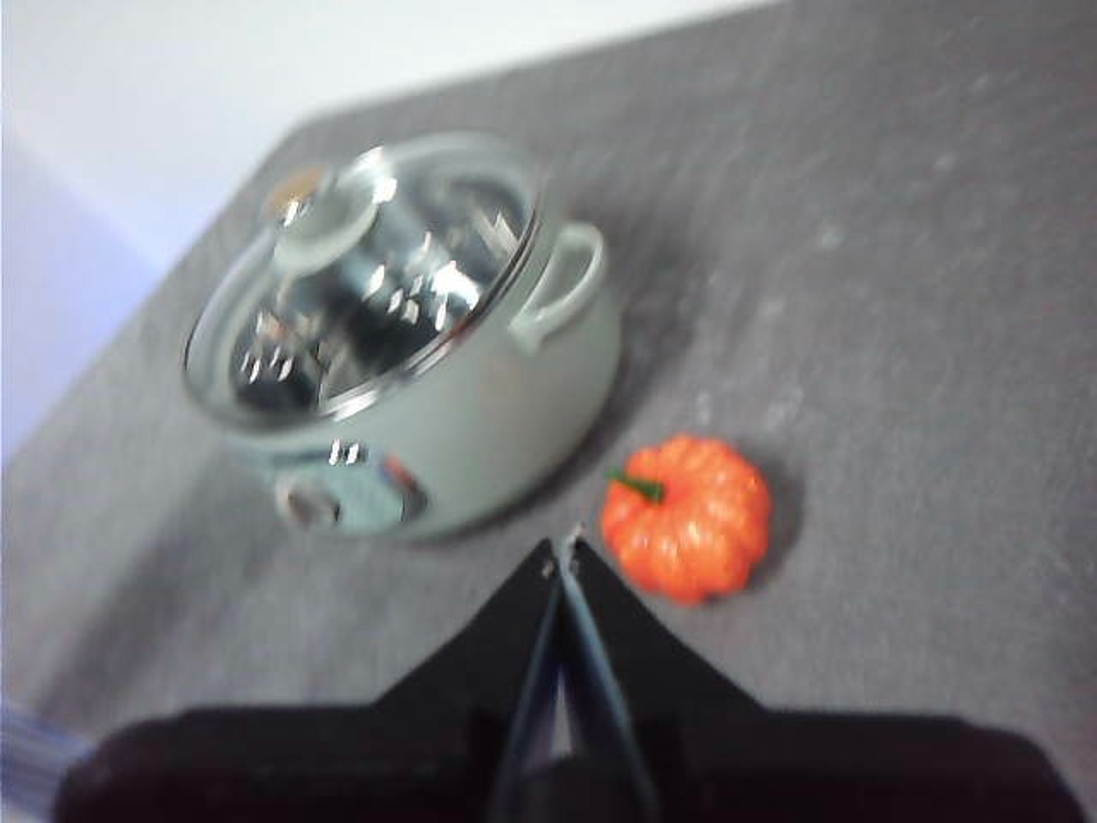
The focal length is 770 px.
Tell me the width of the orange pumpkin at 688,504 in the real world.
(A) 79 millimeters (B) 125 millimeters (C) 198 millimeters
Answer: (A)
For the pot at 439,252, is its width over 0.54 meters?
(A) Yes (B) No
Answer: (B)
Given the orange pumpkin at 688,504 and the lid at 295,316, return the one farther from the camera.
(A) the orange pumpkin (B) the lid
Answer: (B)
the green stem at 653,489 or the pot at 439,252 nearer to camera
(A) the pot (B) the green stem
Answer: (B)
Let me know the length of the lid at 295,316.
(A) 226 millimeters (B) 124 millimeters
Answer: (A)
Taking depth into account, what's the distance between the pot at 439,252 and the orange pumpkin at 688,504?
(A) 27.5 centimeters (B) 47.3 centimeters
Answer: (A)
